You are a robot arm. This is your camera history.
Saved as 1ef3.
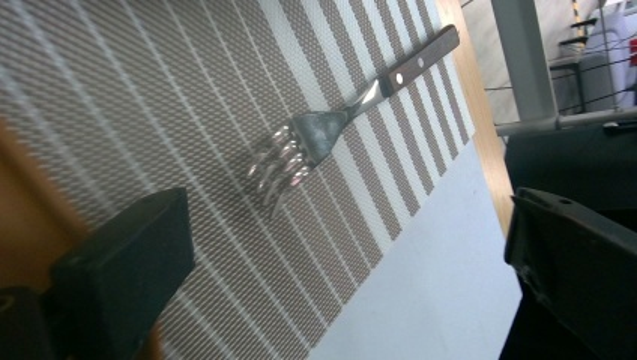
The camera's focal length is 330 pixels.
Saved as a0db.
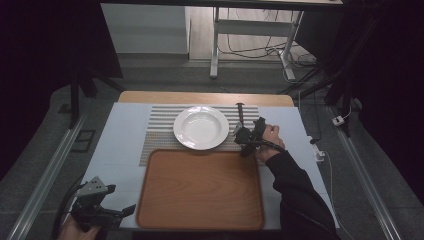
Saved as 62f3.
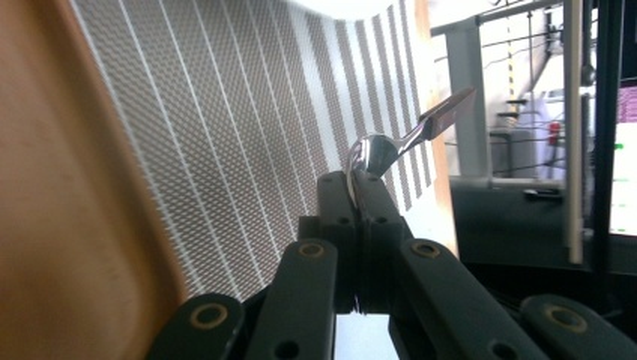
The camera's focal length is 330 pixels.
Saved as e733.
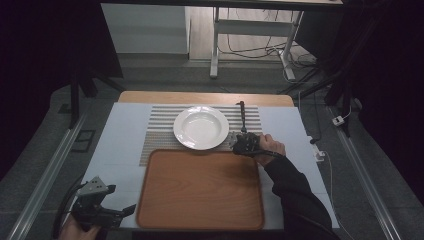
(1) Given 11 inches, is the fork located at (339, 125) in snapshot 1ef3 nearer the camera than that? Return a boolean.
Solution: True
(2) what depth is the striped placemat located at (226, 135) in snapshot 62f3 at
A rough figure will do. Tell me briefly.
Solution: Its depth is about 5 inches.
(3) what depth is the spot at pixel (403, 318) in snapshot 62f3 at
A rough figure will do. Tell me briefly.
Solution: About 3 inches from the camera.
